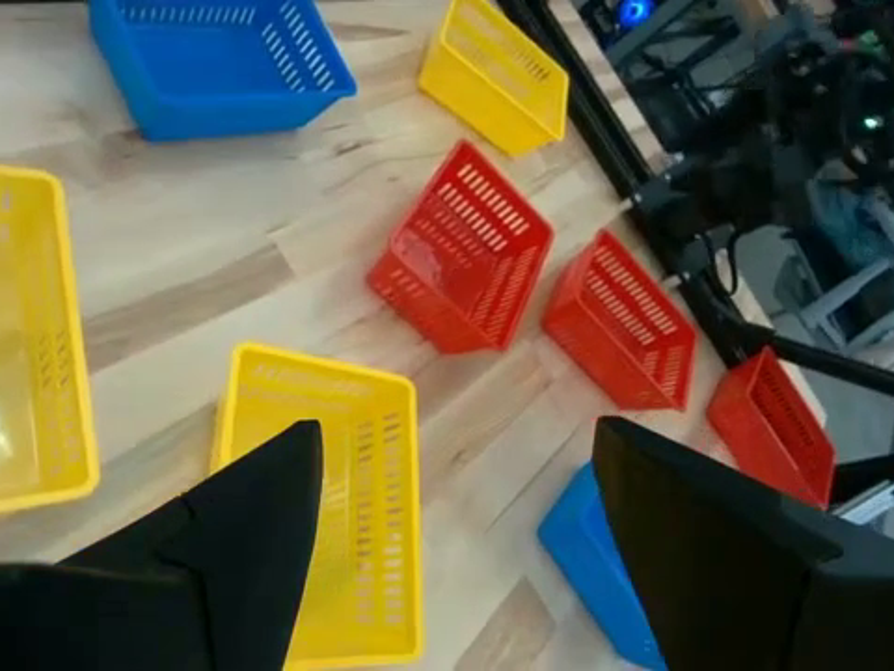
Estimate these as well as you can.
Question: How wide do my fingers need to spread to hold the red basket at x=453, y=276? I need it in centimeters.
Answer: Around 12.0 cm, I'd say.

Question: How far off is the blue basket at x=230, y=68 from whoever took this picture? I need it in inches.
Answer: It's 17.4 in away.

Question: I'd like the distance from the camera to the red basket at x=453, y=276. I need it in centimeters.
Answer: Depth: 50.3 cm.

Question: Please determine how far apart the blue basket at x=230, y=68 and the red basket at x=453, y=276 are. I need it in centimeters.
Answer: The distance is about 23.3 cm.

